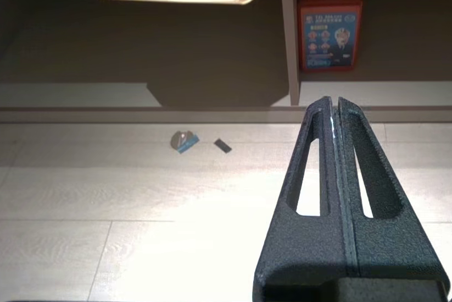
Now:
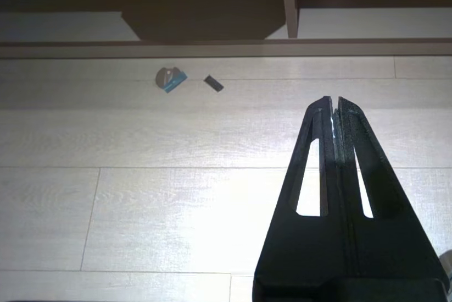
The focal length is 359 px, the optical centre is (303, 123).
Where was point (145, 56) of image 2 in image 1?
[163, 121]
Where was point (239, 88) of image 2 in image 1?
[245, 150]
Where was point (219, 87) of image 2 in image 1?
[228, 149]
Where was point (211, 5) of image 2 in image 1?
[224, 78]
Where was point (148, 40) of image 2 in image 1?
[167, 106]
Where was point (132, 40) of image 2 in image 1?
[153, 106]
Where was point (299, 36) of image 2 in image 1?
[300, 103]
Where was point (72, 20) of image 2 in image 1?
[103, 89]
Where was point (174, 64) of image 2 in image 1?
[188, 128]
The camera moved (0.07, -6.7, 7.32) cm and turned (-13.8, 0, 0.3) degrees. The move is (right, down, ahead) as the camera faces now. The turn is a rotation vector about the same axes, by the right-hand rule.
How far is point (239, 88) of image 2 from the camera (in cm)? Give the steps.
In image 1: (245, 150)
Lens distortion: small
Corrected for the turn = (245, 150) rotated by (13.8, 0, -0.3) degrees = (244, 63)
Parallax in y = 63 - 88 = -25 px
Pixels from centre = 63 - 123 = -60 px
Depth = (focal length · move down - pixels from centre · move ahead) / parallax = (359 · (-6.7) - (-60) · 7.32) / (-25) = (-2405.3 - (-439.2)) / (-25) = -1966.1 / (-25) = 78.6 cm
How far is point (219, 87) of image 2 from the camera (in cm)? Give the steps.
In image 1: (228, 149)
Lens distortion: small
Corrected for the turn = (228, 149) rotated by (13.8, 0, -0.3) degrees = (227, 62)
Parallax in y = 62 - 87 = -25 px
Pixels from centre = 62 - 123 = -61 px
Depth = (focal length · move down - pixels from centre · move ahead) / parallax = (359 · (-6.7) - (-61) · 7.32) / (-25) = (-2405.3 - (-446.52)) / (-25) = -1958.78 / (-25) = 78.4 cm
